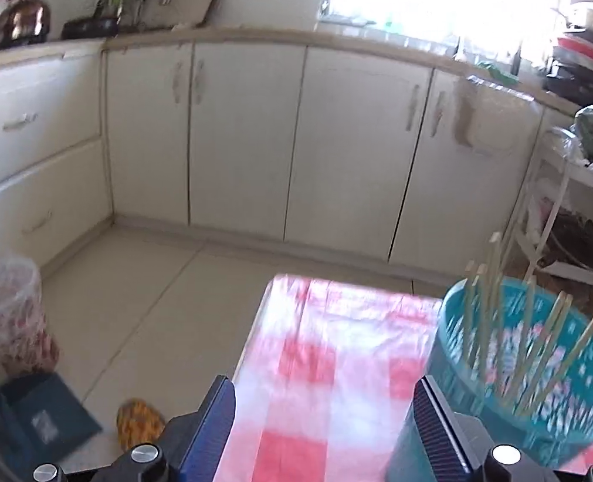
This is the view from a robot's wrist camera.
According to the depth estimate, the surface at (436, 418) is 3 inches from the camera.
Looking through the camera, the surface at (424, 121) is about 39 inches away.
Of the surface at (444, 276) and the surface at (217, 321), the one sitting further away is the surface at (444, 276).
